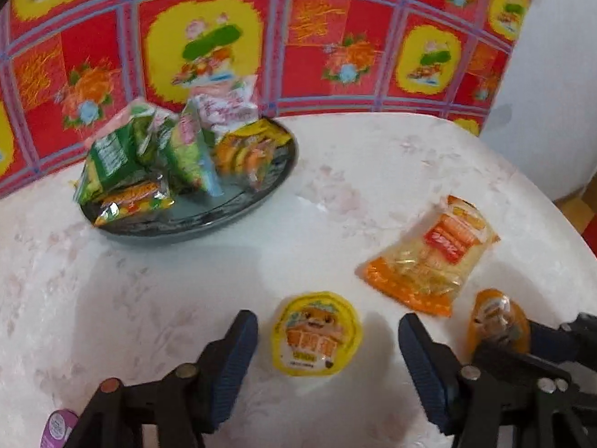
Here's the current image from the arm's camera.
(1) I'm about to grab the round yellow jelly cup seen at [315, 335]. How wide is it?
Solution: Edge to edge, the round yellow jelly cup seen at [315, 335] spans 3.9 cm.
(2) The round yellow jelly cup seen at [315, 335] or the dark plate seen at [230, 205]: which one is farther away from the camera?
Solution: Of the round yellow jelly cup seen at [315, 335] and the dark plate seen at [230, 205], the one farther from the camera is the dark plate.
